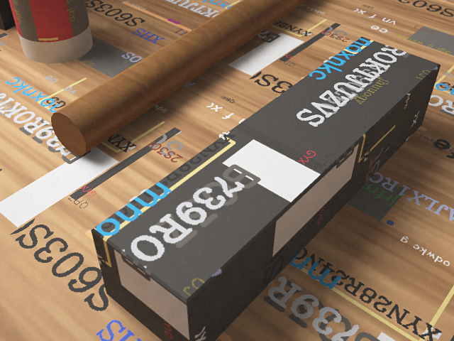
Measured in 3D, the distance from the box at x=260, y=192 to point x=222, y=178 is 1.6cm.
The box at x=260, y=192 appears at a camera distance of 19.2cm.
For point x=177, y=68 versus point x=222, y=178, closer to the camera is point x=222, y=178.
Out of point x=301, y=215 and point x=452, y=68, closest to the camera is point x=301, y=215.
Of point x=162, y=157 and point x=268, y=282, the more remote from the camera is point x=162, y=157.
